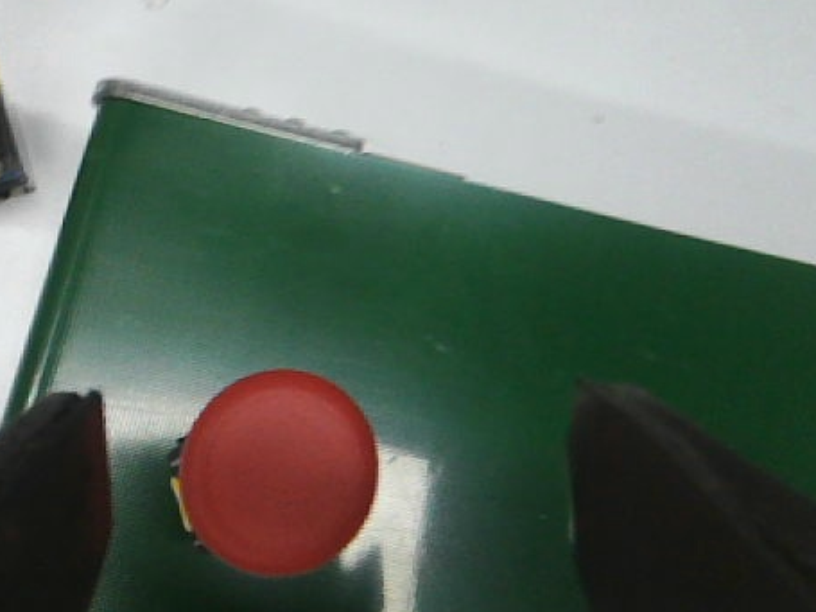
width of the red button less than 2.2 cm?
no
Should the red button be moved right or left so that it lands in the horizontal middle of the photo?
right
